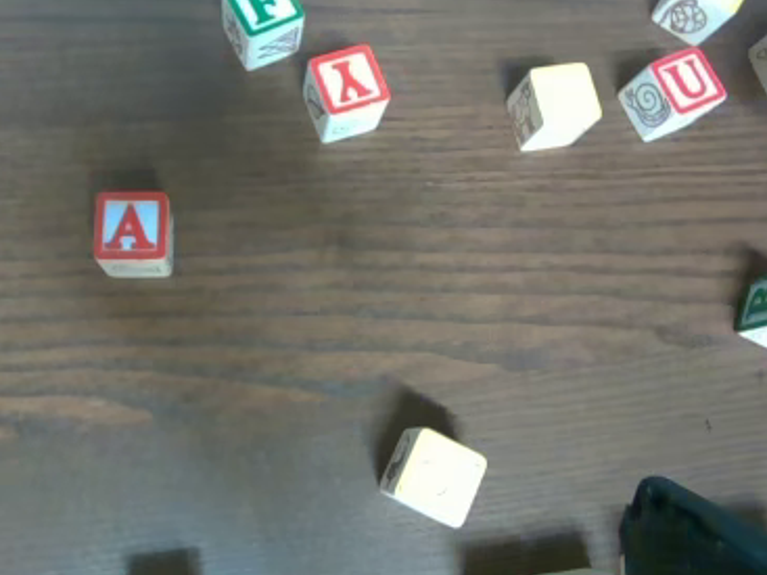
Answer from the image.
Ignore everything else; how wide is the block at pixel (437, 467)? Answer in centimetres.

~3.5 centimetres

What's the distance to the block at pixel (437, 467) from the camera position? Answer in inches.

~10.7 inches

